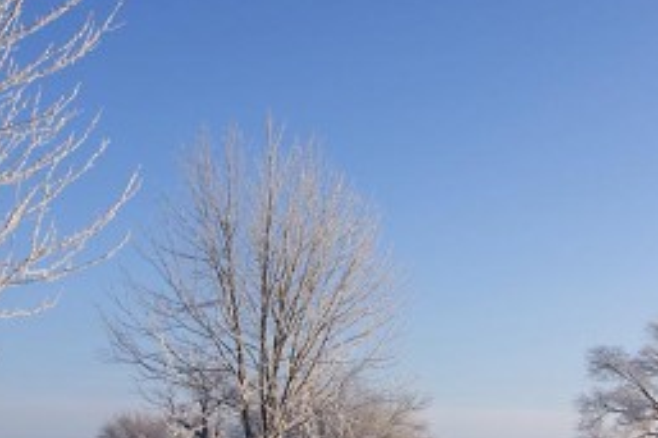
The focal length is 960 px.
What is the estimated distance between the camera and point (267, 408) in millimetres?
17360

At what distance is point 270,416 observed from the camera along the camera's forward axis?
681 inches

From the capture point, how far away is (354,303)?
17957mm

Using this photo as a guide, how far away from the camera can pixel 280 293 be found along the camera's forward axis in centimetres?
1761

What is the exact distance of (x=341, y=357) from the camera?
1789 cm

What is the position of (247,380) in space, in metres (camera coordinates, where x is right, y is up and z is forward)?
(-1.47, -2.89, 17.38)

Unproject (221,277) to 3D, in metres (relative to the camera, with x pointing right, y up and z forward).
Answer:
(-1.98, -1.08, 17.72)

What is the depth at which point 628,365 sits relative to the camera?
45298 millimetres

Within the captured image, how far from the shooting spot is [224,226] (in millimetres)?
17840

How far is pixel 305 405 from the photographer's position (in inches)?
694

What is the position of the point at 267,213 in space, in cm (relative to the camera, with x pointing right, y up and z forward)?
(-114, 10, 1781)

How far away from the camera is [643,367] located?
4483 cm
